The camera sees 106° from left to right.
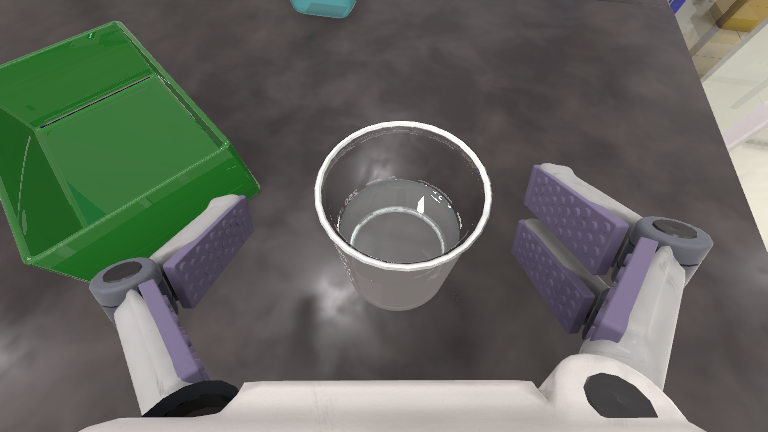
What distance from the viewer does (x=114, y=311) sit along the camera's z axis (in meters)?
0.08

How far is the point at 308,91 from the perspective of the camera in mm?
290

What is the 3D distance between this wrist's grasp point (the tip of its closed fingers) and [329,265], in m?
0.09

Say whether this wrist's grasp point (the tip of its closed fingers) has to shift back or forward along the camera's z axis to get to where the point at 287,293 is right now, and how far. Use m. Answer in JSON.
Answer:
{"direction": "forward", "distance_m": 0.065}

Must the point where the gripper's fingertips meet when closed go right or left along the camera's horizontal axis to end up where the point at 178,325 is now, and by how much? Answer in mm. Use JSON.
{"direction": "left", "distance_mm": 50}

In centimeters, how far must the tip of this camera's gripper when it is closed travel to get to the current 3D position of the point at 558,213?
6.7

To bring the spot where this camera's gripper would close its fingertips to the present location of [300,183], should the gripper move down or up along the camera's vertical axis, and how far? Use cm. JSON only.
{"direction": "up", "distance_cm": 2.5}

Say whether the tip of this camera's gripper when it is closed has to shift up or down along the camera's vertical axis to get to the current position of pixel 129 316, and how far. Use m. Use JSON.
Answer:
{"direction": "down", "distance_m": 0.027}

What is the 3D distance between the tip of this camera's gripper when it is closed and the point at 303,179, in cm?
13.1

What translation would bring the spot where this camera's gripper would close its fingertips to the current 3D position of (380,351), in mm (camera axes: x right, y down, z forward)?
(-3, 85, 48)

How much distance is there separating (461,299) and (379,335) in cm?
5.8

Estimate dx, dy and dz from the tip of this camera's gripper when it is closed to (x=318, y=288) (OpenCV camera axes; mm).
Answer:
(-45, 51, 67)

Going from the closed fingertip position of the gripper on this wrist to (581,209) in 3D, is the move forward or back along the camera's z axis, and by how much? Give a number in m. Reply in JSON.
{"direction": "back", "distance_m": 0.039}

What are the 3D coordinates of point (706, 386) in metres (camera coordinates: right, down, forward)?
(0.186, 0.098, 0.168)

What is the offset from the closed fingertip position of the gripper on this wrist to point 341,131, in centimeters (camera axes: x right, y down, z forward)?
(-3.9, -7.5, 13.4)

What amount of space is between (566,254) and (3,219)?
0.38 m

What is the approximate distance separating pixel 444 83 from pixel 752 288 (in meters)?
0.28

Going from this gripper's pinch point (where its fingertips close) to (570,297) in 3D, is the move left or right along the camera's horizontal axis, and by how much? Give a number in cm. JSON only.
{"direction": "right", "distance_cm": 6.2}

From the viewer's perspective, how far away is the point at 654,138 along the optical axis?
25.6 cm

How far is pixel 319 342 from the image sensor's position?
181 mm
